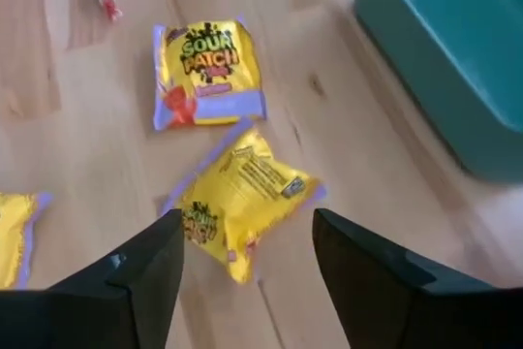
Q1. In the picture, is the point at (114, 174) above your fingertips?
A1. Yes

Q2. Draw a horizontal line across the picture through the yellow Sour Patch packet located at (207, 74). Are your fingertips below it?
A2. Yes

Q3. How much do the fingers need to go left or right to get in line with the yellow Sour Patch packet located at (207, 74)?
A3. 23 millimeters left

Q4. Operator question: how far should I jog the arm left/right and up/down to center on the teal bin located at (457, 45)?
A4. 157 millimeters right, 63 millimeters up

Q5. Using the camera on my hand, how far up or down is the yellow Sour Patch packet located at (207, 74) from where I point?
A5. 44 millimeters up

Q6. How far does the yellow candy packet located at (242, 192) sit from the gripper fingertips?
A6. About 52 millimeters

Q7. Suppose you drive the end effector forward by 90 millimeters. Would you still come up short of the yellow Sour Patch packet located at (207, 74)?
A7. Yes

